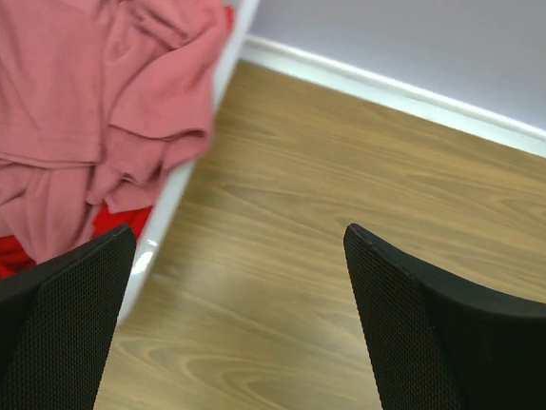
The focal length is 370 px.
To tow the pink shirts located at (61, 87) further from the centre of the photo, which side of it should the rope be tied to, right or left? left
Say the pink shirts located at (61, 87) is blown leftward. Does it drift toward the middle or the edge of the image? the edge
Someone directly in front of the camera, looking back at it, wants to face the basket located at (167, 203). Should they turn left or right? right
